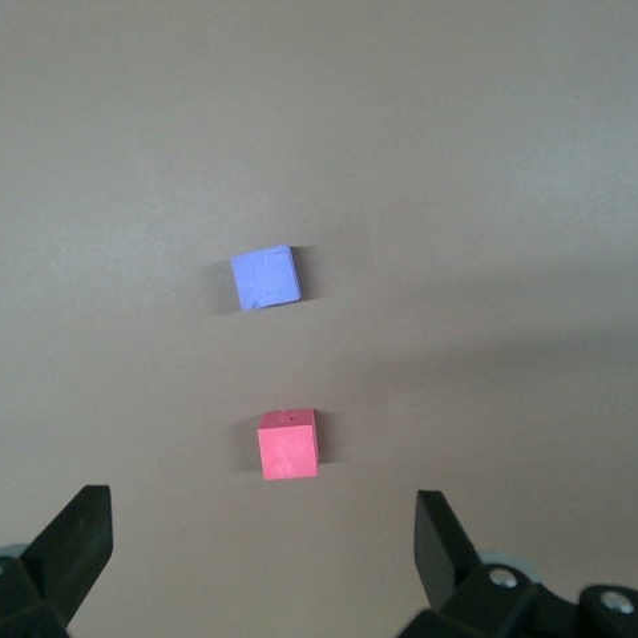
The purple-blue block near [263, 273] lies ahead of the gripper tips, along the gripper axis, by 384 mm.
The gap between the jaw tips and the pinkish-red block near [287, 432] is about 404 mm.
Measured sideways from the fingers, the position of the purple-blue block near [263, 273] is 25 mm left.
As shown by the wrist cam, the gripper reaches the purple-blue block near [263, 273] in aim by moving up.
